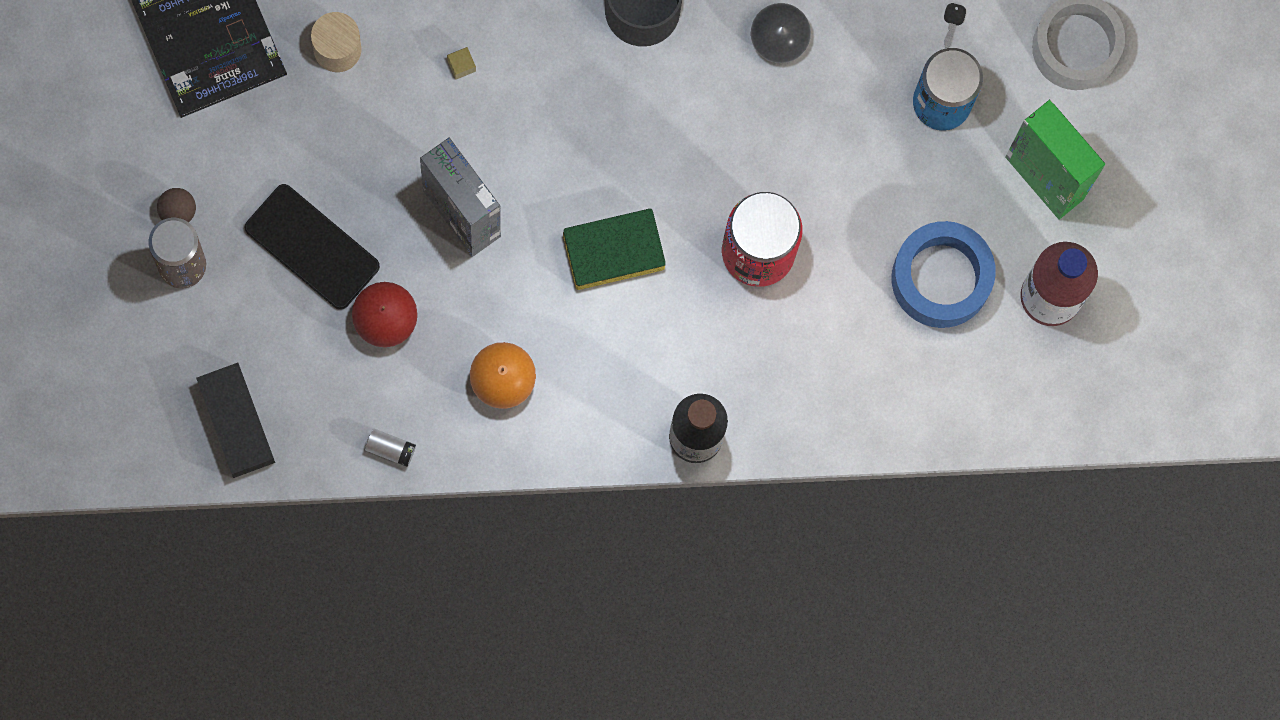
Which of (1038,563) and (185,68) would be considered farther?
(1038,563)

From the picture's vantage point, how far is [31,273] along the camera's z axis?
15.634 feet

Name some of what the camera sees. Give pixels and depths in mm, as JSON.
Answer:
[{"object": "jar", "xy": [761, 239], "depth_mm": 4654}, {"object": "box", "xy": [460, 197], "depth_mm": 4624}]

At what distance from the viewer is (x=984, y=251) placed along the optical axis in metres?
4.752

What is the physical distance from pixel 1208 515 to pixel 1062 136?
1.143 m

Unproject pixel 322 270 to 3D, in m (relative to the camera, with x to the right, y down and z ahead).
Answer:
(-0.348, -0.098, 4.767)

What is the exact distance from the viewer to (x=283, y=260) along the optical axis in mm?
4768

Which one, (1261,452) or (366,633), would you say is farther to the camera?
(366,633)

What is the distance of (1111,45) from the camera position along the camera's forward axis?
4.830 metres

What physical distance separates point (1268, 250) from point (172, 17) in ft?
4.070

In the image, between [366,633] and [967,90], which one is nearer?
[967,90]

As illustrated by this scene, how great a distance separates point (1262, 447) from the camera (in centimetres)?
477.2

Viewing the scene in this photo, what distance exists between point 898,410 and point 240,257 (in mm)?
742

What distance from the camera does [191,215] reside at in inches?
187.11

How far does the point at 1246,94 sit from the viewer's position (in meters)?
4.841

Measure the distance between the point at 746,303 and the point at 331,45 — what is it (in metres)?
0.536

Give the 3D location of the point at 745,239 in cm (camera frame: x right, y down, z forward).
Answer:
(11.3, -12.9, 465.4)

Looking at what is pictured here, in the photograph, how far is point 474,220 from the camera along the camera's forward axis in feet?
15.157
